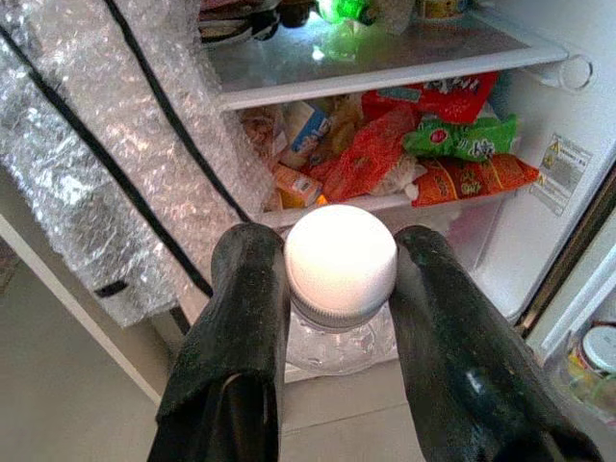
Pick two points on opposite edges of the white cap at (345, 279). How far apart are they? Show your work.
Physical size ≈ 2.9 cm
Opposite edges: (332, 205), (354, 328)
Size in the image = √((354 - 332)² + (328 - 205)²) = 125 px
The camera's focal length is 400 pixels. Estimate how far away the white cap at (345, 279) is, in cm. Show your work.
Distance from the camera = focal length × physical size / size in the image = 400 × 2.9 / 125 = 9.3 cm
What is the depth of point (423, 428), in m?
0.07
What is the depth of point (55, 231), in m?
0.36
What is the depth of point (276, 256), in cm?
8.6
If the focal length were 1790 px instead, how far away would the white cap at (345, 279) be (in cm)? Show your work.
Distance from the camera = focal length × physical size / size in the image = 1790 × 2.9 / 125 = 41.5 cm
